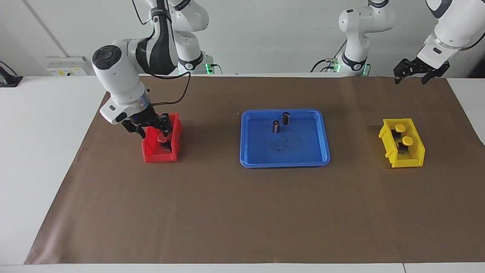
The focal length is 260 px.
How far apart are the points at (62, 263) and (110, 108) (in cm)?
48.8
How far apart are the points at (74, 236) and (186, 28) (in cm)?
85.6
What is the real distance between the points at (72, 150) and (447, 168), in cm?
142.3
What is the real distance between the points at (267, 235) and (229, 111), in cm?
52.9
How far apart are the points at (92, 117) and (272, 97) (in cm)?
75.7
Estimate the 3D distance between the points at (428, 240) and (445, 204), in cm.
15.8
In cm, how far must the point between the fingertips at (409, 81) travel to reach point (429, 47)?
21.0
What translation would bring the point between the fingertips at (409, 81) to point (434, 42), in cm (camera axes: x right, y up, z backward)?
-3.9, 6.8, 19.5
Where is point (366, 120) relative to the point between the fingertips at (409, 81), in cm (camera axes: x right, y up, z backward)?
-6.0, -12.1, -23.2
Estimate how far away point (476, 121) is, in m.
1.123
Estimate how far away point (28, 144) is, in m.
1.002
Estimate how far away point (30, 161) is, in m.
0.960
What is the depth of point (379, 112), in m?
1.125
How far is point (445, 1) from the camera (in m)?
0.626
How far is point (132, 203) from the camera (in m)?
0.880
